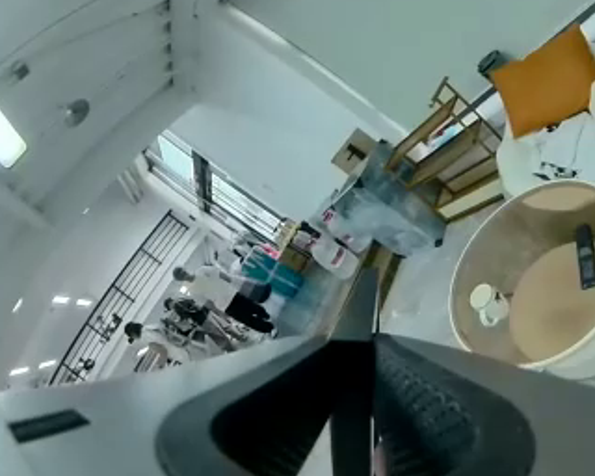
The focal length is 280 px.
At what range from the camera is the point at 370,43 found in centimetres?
159.1

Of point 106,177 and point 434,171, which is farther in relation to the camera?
point 106,177

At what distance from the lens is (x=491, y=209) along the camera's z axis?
4.922 feet

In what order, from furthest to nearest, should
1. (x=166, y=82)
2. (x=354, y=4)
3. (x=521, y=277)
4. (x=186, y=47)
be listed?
1. (x=166, y=82)
2. (x=186, y=47)
3. (x=354, y=4)
4. (x=521, y=277)

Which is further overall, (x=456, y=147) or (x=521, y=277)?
(x=456, y=147)

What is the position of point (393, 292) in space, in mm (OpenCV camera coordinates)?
(743, 449, 2134)

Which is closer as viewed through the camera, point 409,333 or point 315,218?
point 409,333

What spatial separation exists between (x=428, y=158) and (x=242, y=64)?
5.676ft

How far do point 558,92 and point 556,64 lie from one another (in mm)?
136

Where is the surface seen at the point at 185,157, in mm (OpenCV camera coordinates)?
(-2269, -1544, 5425)

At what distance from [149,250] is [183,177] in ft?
7.172

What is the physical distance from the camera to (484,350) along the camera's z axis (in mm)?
689

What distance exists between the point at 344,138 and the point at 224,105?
1.393 m

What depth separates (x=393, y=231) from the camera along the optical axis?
2.038 metres

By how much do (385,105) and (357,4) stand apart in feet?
2.561

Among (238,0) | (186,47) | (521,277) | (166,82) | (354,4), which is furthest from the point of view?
(166,82)

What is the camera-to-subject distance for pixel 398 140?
1998 mm

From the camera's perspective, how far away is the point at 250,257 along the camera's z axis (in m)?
3.972

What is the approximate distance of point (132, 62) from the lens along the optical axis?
1.996 metres

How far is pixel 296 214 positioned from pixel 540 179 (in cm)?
319.6

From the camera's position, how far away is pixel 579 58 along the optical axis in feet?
2.212

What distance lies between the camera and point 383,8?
1.337 m

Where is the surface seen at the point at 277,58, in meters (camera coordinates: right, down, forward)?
(-0.197, -1.352, 1.912)
